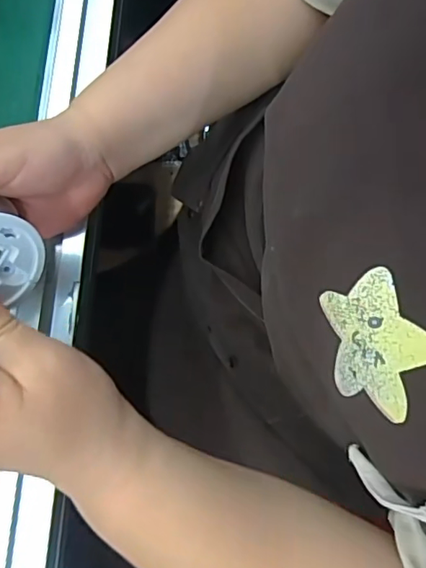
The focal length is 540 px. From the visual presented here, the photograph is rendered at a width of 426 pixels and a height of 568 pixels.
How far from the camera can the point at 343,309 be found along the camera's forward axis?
27.2 centimetres

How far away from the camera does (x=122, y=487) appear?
277 millimetres

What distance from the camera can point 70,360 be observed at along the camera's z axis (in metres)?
0.27

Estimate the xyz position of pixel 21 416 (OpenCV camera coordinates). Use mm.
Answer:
(-85, 55, 249)

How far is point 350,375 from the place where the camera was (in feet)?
0.90

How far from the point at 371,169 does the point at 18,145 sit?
0.19m

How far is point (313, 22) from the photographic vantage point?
334 mm

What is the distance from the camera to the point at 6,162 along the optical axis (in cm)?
28.4

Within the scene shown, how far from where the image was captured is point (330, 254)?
0.893 feet

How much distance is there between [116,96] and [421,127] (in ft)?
0.60

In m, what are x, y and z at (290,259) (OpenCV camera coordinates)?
(0.043, -0.017, 0.302)

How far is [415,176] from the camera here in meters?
0.23

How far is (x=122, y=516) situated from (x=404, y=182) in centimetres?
20.6

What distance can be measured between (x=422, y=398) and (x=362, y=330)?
0.122 ft

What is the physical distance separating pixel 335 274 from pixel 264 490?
0.14m

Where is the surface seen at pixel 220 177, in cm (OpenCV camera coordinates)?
(0.6, -8.2, 39.2)

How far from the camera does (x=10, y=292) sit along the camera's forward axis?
0.31 m

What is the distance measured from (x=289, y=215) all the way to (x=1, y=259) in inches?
6.40
